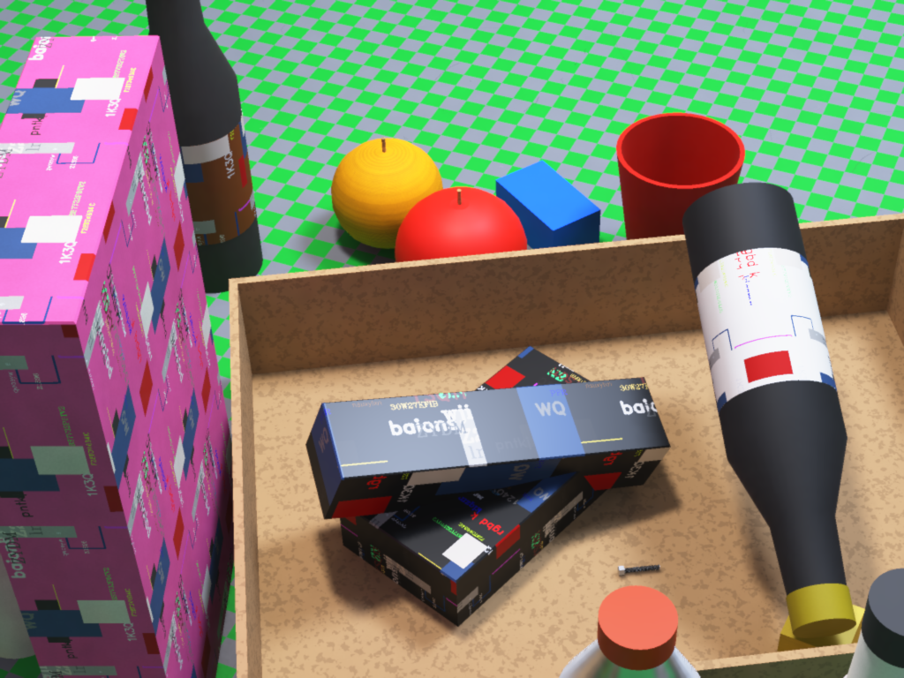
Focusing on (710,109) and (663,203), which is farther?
(710,109)

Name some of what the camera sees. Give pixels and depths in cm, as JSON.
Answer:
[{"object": "bolt", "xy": [639, 568], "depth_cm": 84.2}, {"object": "box", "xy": [481, 443], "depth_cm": 82.0}]

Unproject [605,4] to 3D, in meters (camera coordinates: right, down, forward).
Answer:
(0.121, -0.263, 1.265)

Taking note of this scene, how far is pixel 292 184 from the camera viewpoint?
1106mm

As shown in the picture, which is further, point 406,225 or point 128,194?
point 406,225

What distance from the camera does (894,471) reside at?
2.922 ft

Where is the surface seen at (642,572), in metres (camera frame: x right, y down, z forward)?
(0.100, 0.123, 0.844)

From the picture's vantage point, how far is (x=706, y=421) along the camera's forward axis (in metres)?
0.923

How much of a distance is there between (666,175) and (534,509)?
11.36 inches

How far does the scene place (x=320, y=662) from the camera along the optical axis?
0.808 metres

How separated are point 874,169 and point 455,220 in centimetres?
32.4

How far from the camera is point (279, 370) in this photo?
964mm

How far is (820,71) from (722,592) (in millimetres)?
501

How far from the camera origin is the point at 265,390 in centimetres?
95.3

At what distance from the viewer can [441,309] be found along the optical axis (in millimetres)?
946

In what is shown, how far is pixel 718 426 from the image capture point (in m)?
0.920

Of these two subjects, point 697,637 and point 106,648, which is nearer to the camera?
point 106,648

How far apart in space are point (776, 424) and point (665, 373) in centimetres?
18.2
